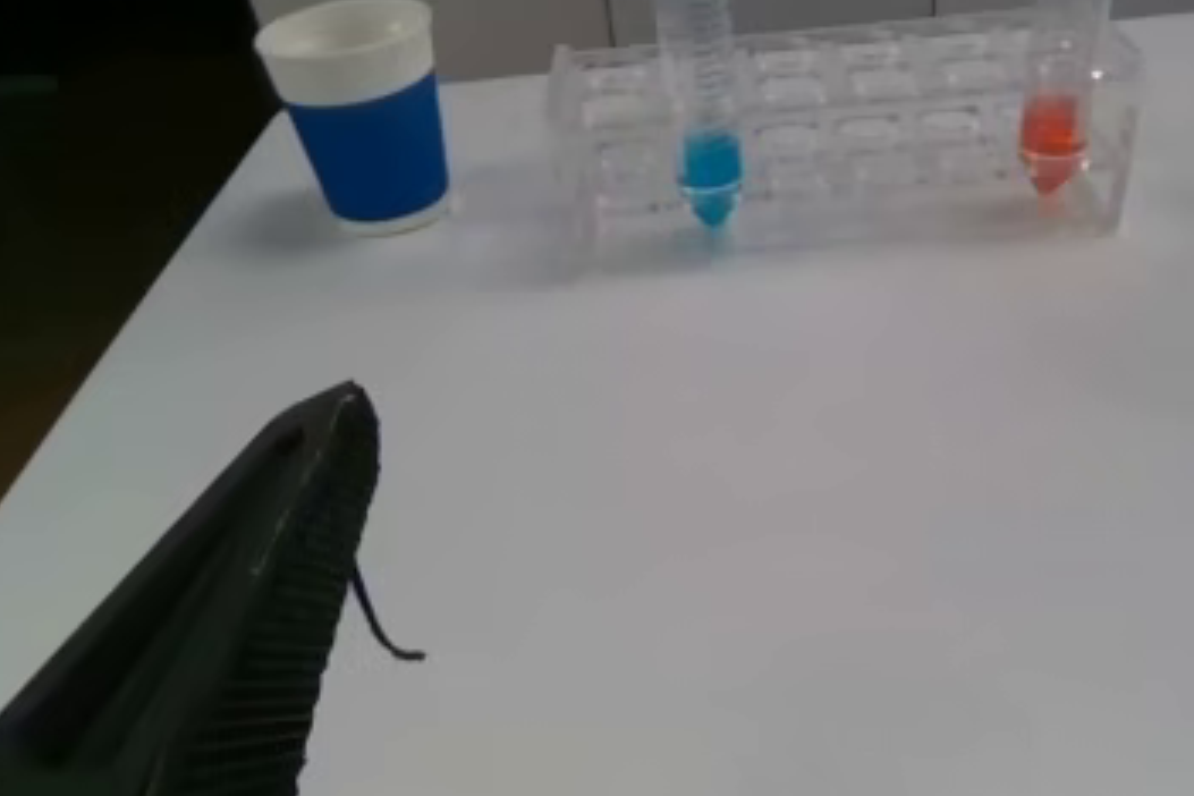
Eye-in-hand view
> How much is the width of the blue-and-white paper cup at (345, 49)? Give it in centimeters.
about 6.3 centimeters
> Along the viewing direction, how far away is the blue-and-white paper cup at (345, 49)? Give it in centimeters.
about 50.8 centimeters
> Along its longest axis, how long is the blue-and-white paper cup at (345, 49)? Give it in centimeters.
about 10.6 centimeters
